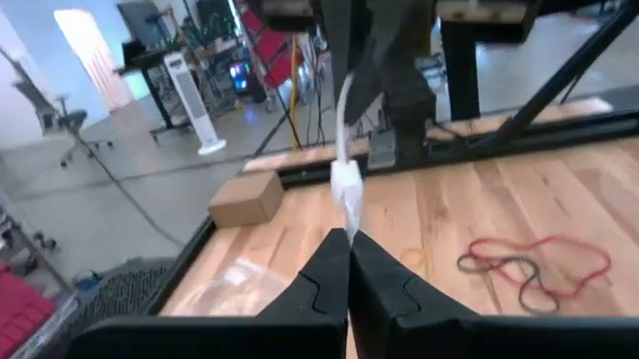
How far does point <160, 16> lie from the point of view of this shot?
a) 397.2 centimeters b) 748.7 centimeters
a
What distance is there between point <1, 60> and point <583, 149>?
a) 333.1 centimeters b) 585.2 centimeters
b
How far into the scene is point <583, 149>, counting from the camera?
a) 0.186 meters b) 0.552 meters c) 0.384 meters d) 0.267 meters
b
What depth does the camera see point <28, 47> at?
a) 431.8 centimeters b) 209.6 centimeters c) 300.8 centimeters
a
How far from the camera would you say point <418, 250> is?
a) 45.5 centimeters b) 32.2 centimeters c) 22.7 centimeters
a
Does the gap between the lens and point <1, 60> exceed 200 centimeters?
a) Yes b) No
a
